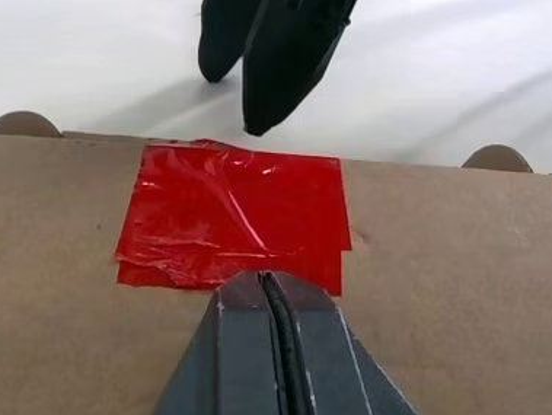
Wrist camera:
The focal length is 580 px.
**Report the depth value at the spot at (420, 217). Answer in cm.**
12.9 centimetres

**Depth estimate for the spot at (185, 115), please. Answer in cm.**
24.0 centimetres

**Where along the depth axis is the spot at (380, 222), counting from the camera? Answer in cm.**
12.7 centimetres

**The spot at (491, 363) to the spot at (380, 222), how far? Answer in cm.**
3.8 centimetres

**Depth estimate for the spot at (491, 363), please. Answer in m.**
0.103 metres

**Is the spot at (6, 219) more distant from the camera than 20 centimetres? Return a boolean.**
False

